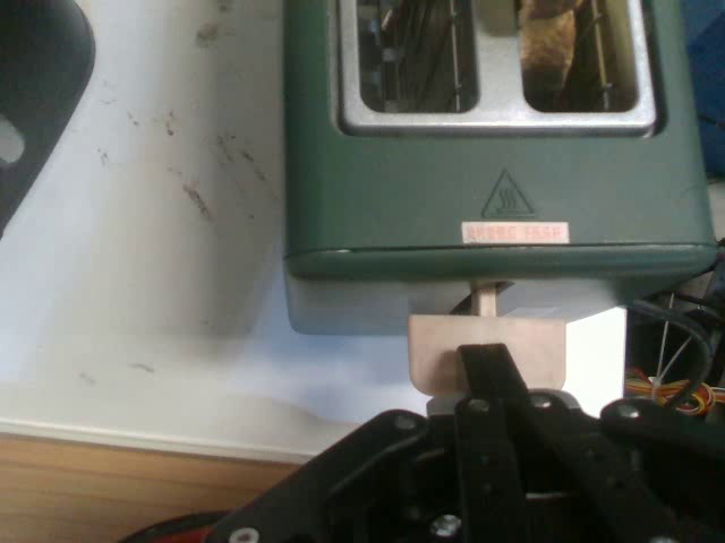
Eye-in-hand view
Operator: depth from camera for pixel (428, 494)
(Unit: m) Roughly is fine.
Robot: 0.14 m
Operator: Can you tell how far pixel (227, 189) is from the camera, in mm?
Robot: 350 mm
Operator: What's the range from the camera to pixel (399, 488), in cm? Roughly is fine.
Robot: 13 cm
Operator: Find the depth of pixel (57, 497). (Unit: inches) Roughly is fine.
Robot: 12 in
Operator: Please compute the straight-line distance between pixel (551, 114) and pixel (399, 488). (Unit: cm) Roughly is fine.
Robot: 12 cm
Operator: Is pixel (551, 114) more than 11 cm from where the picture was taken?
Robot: Yes
